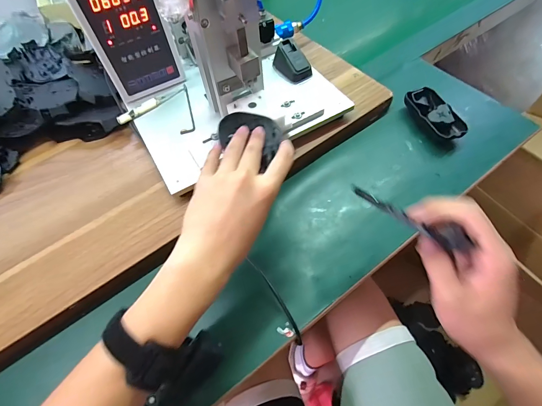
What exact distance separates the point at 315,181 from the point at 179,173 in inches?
7.68

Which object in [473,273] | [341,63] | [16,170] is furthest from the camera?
[341,63]

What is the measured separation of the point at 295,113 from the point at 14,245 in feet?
1.371

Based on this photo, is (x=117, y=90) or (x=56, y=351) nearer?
(x=56, y=351)

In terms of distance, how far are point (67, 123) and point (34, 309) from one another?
0.284 metres

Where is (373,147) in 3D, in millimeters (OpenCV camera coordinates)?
(166, -90, 495)

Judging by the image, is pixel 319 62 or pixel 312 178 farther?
pixel 319 62

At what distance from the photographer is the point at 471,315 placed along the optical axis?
0.847ft

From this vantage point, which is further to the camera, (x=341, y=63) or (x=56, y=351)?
(x=341, y=63)

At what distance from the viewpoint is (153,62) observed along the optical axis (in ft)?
1.557

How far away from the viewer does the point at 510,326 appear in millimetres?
262

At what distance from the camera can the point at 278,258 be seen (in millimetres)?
405

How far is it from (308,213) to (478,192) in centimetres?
65.2

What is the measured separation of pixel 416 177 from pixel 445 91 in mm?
197

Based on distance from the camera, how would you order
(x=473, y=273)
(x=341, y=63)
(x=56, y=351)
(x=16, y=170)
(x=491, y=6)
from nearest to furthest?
(x=473, y=273) → (x=56, y=351) → (x=16, y=170) → (x=341, y=63) → (x=491, y=6)

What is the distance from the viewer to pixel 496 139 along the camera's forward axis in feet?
1.622

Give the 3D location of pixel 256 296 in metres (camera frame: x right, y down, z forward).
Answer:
(-0.018, 0.118, 0.387)

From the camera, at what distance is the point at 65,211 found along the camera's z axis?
42.9 centimetres

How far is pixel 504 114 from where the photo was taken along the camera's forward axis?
51.2 cm

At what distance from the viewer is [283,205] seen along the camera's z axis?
0.442 m

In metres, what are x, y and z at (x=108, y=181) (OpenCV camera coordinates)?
(-0.240, -0.032, 0.454)

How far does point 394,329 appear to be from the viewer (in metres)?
0.497

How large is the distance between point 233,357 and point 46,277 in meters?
0.246
